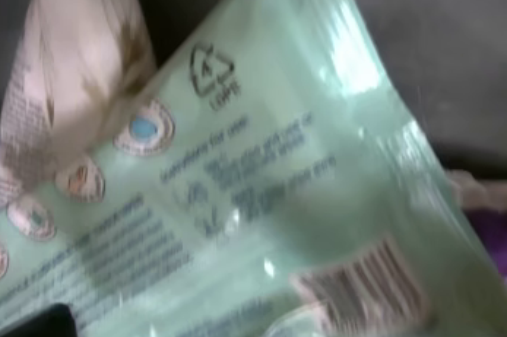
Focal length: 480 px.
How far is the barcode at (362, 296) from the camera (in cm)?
9.6
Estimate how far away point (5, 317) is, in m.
0.111
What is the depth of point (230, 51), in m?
0.084
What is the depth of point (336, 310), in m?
0.093
